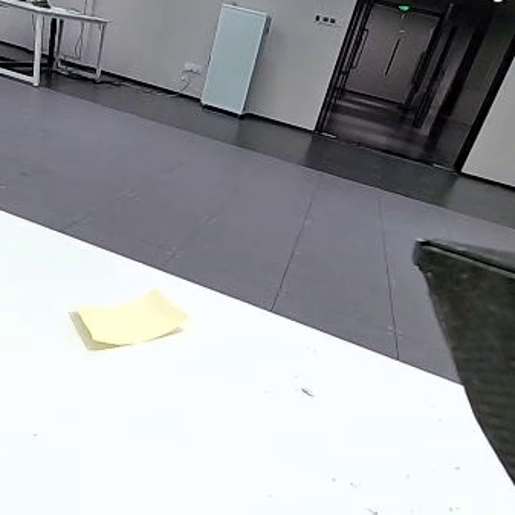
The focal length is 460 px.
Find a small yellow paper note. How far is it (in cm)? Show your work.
Position in the image: (130, 318)
Endpoints: (79, 333), (180, 308)
Span in the image = √((180 - 79)² + (333 - 308)²) = 104 px
True span ≈ 9.2 cm
Distance from the camera = focal length × true span / span in the image = 460 × 9.2 / 104 = 40.7 cm
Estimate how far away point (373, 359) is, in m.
0.440
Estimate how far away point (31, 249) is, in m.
0.471
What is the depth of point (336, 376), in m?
0.403
